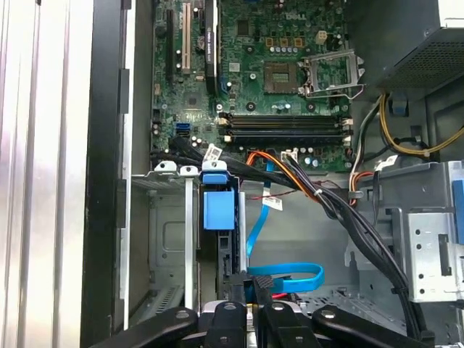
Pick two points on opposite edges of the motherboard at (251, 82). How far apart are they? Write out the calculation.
True span ≈ 24.1 cm
Edges: (153, 80), (355, 86)
Span in pixels = sqrt((355 - 153)^2 + (86 - 80)^2) = 202 px
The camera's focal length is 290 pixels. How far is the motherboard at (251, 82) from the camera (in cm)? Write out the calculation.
Distance from the camera = focal length * true span / span in pixels = 290 * 24.1 / 202 = 34.6 cm
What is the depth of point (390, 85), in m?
0.326
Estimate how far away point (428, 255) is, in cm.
19.7
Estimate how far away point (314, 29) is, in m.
0.367
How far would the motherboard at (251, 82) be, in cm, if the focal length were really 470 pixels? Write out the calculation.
Distance from the camera = focal length * true span / span in pixels = 470 * 24.1 / 202 = 56.1 cm
